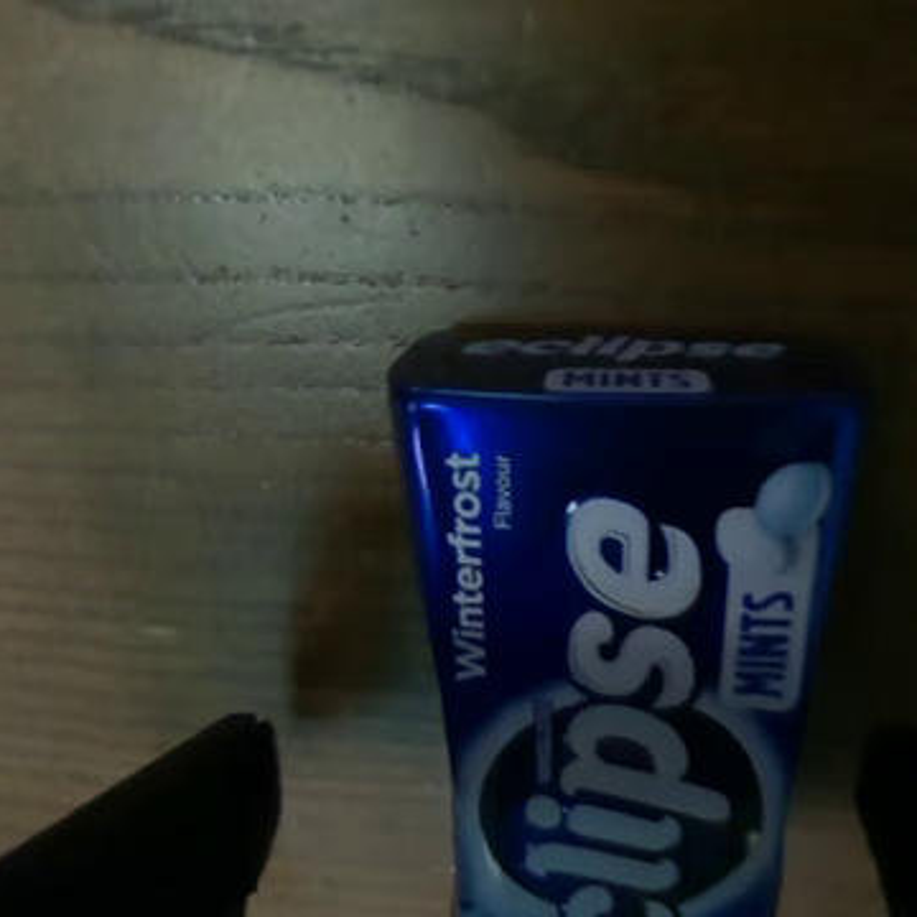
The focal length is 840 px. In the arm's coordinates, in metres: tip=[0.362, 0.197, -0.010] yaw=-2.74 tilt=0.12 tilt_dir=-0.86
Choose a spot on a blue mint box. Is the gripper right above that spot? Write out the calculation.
Blue mint box: pixel (632, 666)
Spot straight below the gripper: (581, 722)
Gap right in the image ≈ 0.005 m
Gap up in the image ≈ 0.021 m
Image right, in the arm's axes = (cos(yaw), sin(yaw)) = (cos(-2.74), sin(-2.74)) = (-0.920, -0.391)
Image up, in the arm's axes = (-sin(yaw), cos(yaw)) = (0.391, -0.920)
Move = gap right * image right + gap up * image up = 0.005 * (-0.920, -0.391) + 0.021 * (0.391, -0.920) = (0.004, -0.021) m
Target = tip + move = (0.362, 0.197) + (0.004, -0.021) = (0.366, 0.176) m
Length of the move = sqrt(0.004^2 + (-0.021)^2) = 0.021 m
Lined up (within 0.02 m)? 0.021 >= 0.02, so no
